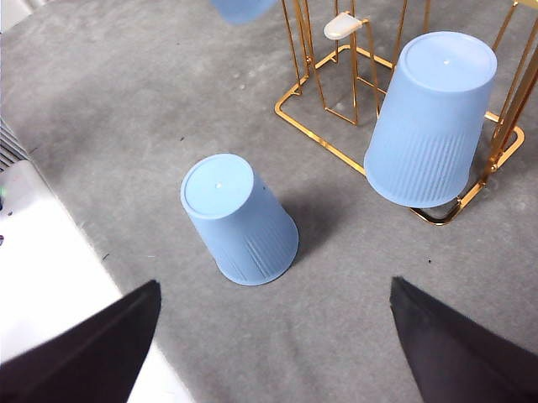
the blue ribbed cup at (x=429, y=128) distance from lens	22.3 centimeters
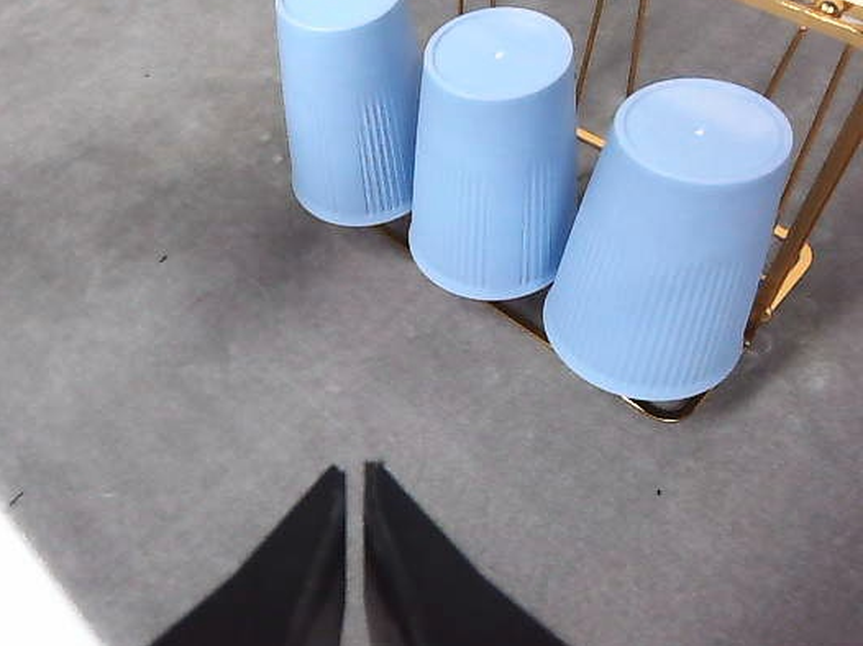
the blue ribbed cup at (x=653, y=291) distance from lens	24.7 centimeters
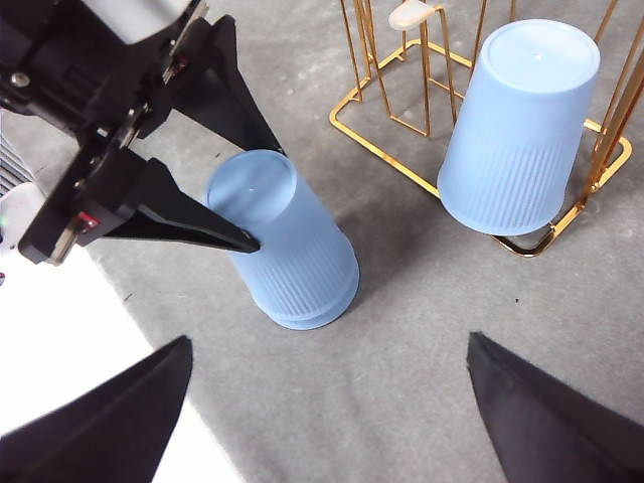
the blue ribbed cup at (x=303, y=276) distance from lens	28.3 centimeters
